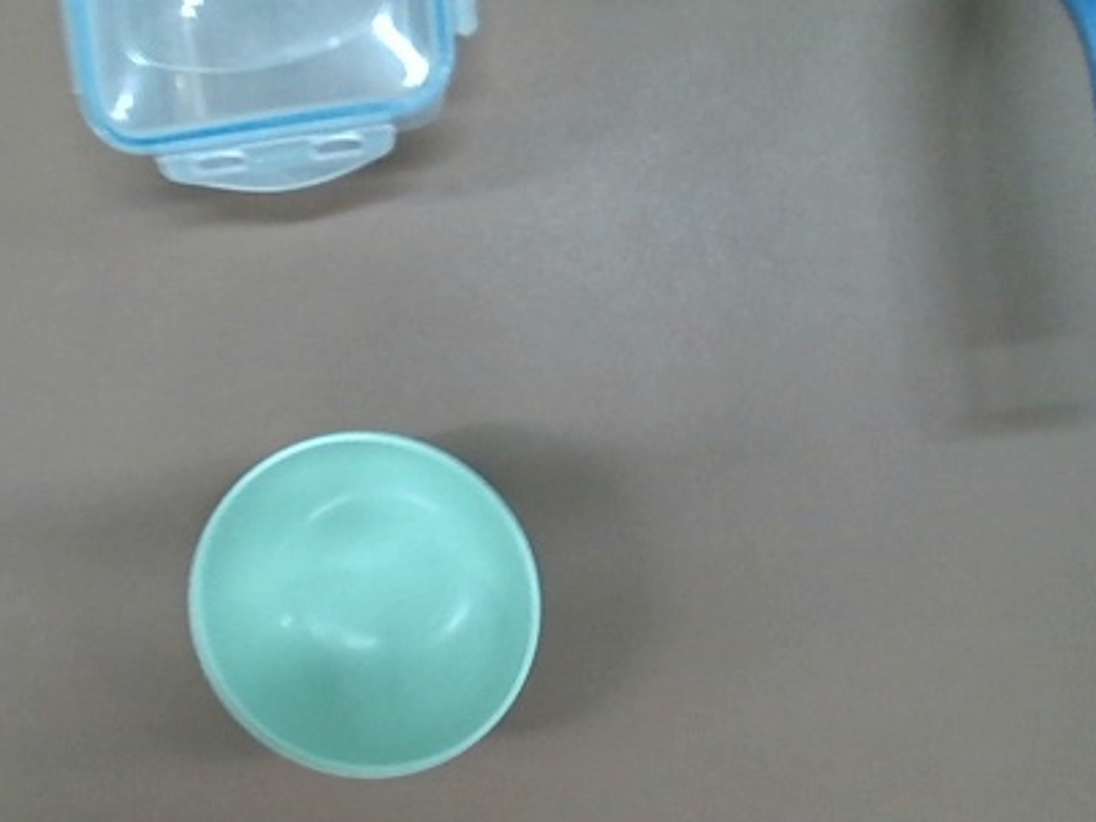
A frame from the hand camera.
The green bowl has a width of 134mm.
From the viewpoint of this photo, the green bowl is 443mm away.
